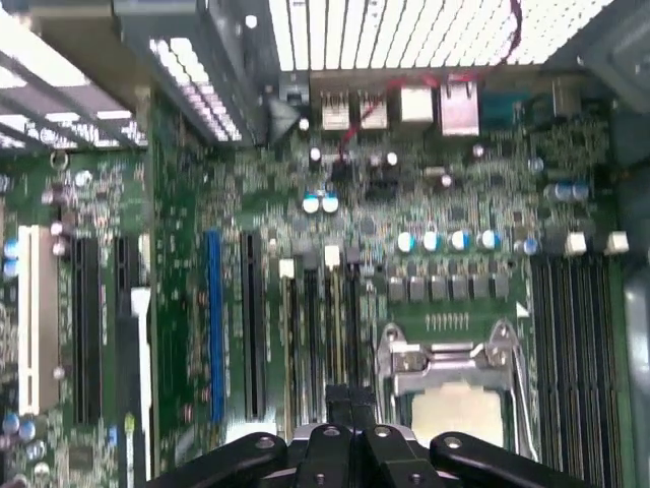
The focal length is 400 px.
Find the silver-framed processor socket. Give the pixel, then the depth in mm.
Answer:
(451, 376), 193 mm

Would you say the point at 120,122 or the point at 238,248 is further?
the point at 238,248

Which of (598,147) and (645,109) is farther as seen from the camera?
(598,147)

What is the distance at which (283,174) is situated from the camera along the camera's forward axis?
0.203 m

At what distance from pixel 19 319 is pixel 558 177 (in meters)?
0.270

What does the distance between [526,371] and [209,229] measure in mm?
172

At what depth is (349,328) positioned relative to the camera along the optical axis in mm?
198

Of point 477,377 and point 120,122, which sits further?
point 477,377

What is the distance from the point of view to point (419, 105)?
177 millimetres

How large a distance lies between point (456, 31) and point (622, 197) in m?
0.129

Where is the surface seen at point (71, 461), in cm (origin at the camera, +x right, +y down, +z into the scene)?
(-12.4, 10.3, 19.4)

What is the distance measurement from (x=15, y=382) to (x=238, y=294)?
0.115 metres

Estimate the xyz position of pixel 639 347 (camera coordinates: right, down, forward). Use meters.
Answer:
(0.156, 0.049, 0.197)

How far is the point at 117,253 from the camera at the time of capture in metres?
0.194

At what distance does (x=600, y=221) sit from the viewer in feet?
0.667

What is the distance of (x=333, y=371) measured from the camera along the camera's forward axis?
0.196m

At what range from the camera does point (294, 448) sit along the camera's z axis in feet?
0.365

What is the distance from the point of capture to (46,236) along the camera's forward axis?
0.620ft
